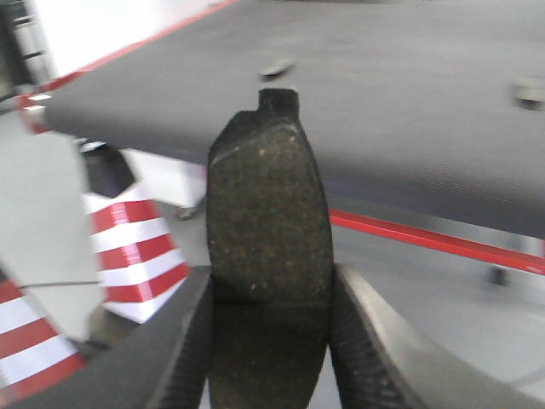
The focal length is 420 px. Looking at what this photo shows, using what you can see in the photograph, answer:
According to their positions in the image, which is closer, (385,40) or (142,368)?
(142,368)

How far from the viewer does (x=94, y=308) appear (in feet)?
4.91

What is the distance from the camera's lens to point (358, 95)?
2.599 ft

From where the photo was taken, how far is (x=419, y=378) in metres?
0.07

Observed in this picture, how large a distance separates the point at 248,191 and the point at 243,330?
40 mm

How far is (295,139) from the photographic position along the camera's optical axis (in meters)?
0.11

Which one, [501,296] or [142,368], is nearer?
[142,368]

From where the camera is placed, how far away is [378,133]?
26.60 inches

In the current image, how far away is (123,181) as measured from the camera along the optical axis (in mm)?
1135

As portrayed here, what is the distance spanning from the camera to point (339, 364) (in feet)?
0.35

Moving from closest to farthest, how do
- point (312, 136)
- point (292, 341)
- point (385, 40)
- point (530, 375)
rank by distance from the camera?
point (292, 341)
point (312, 136)
point (385, 40)
point (530, 375)

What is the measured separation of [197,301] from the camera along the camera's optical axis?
10.1 centimetres

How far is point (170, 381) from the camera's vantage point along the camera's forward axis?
7.0 cm

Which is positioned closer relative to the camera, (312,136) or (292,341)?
(292,341)

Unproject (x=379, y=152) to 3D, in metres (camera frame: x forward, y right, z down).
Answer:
(0.637, 0.162, -0.060)

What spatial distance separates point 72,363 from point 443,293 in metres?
1.18

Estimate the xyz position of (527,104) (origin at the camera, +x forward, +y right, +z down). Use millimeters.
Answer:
(701, 423, -146)

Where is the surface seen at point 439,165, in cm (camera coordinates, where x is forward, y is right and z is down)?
(59.9, 23.8, -3.7)

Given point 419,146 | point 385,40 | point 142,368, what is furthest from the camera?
point 385,40

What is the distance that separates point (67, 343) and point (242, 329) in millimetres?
1153

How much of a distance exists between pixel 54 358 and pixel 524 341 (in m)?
1.34

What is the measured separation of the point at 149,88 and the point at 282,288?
0.87 meters

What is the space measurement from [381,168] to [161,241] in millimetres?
875
